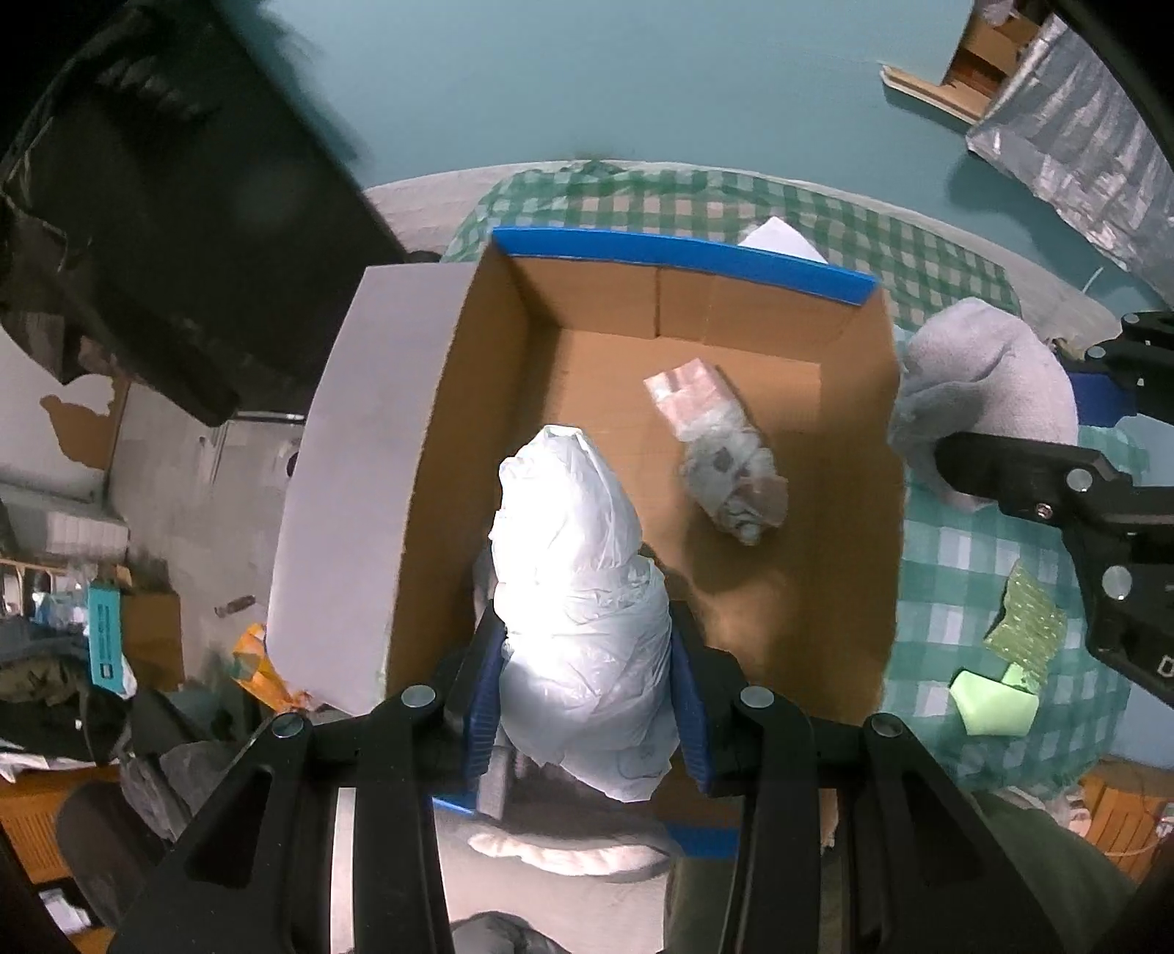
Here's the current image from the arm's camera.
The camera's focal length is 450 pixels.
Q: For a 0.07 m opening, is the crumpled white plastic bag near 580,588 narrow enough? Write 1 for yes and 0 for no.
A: 1
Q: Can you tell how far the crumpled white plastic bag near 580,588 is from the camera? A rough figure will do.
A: The camera is separated from the crumpled white plastic bag near 580,588 by 4 in.
